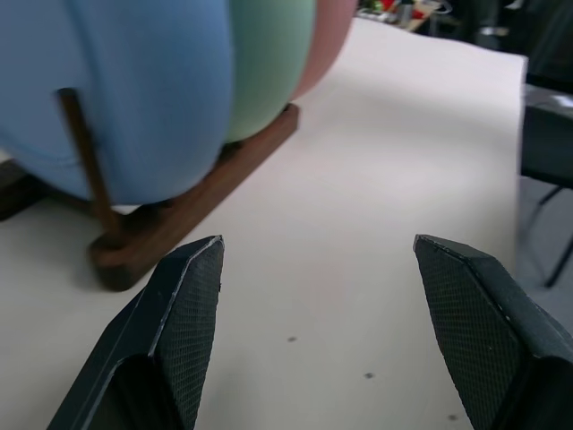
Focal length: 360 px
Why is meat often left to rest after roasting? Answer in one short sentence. Resting helps the meat keep its juices when it is cut.
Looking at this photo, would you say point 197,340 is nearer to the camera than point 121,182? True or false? True.
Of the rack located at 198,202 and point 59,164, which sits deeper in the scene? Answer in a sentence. Comparing how far the rack located at 198,202 and point 59,164 are from the camera, the farther is the rack located at 198,202.
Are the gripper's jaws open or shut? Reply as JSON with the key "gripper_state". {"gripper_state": "open"}
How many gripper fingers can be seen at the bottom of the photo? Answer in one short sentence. Two gripper fingers can be seen.
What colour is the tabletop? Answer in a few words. White or off-white.
